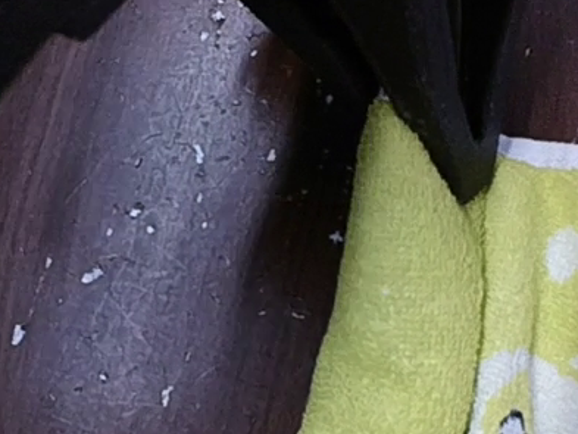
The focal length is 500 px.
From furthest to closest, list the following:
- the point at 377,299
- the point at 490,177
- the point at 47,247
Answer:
the point at 47,247, the point at 490,177, the point at 377,299

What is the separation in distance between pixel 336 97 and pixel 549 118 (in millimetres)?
64

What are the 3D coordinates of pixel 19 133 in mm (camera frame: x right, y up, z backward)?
(-91, 30, -152)

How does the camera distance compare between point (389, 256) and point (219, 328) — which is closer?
point (389, 256)

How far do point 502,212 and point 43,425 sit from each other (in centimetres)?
14.5

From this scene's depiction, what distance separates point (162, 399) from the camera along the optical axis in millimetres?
128

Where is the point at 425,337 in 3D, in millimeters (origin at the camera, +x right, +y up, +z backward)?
(28, -25, -99)

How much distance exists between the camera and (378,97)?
10.9 centimetres

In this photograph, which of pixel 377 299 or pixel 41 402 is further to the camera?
pixel 41 402

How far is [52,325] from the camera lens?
0.447 feet

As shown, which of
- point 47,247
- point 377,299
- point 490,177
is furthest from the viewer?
point 47,247

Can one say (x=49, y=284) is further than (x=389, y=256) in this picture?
Yes

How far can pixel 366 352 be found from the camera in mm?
100

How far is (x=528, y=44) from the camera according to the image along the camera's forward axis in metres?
0.138

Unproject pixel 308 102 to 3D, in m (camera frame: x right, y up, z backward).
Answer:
(0.005, 0.033, -0.141)

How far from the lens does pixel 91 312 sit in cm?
13.5

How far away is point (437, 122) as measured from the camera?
0.309 feet

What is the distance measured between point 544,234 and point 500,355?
0.035 meters

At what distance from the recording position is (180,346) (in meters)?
0.130

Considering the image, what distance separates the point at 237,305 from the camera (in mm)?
131

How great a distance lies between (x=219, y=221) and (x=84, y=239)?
0.042 meters

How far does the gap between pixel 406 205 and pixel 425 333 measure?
2.7 centimetres

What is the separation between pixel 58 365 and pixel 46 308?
1.8 cm
